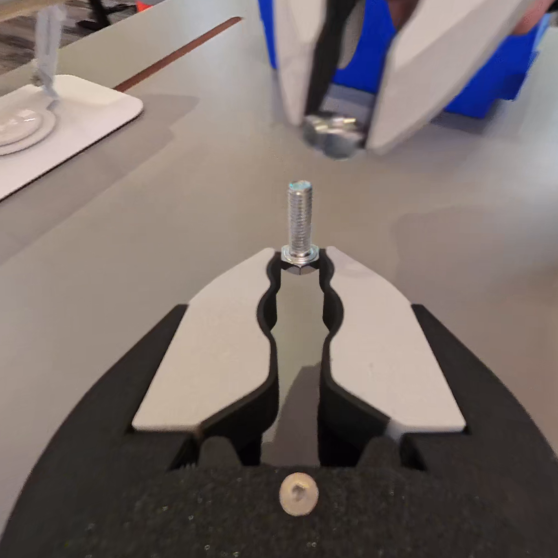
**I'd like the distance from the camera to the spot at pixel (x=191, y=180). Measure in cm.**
Approximately 29.2 cm

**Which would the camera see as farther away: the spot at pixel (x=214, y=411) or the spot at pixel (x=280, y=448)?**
The spot at pixel (x=280, y=448)

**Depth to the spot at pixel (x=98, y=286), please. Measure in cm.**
Approximately 23.4 cm

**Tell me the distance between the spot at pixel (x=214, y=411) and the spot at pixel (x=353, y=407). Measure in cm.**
Approximately 2.9 cm

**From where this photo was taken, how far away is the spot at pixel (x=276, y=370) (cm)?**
Approximately 7.6 cm

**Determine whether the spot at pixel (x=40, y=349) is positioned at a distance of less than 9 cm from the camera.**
No

